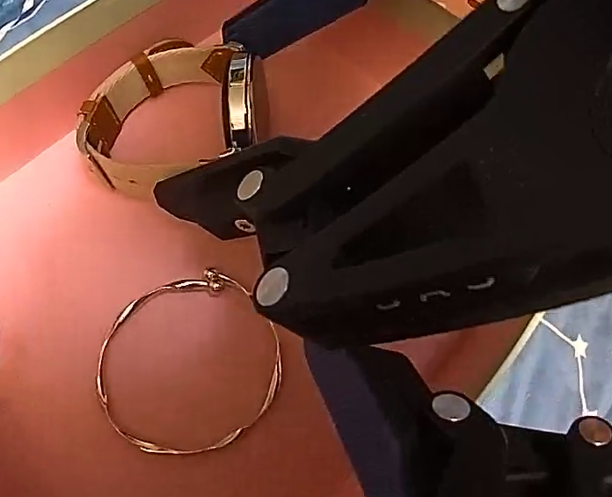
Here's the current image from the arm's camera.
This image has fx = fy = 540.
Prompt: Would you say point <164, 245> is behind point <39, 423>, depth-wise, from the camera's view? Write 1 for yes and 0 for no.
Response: 1

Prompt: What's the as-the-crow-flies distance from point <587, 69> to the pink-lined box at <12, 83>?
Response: Approximately 0.144 m.

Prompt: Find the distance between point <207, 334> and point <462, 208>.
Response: Approximately 0.100 m.

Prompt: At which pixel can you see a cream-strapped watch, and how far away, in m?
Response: <153, 113>, 0.177 m

